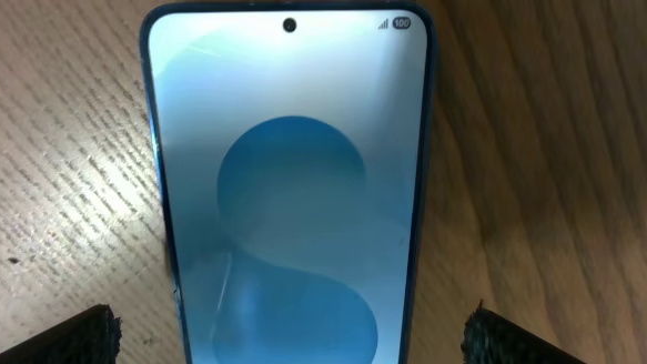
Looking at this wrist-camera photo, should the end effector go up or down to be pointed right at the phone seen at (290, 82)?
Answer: Up.
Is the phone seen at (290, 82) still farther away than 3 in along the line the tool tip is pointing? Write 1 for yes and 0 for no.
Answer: 0
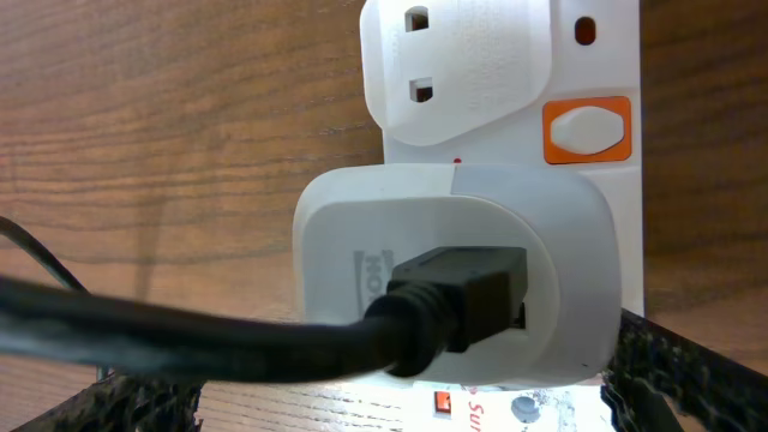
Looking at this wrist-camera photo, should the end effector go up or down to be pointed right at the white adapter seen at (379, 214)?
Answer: Up.
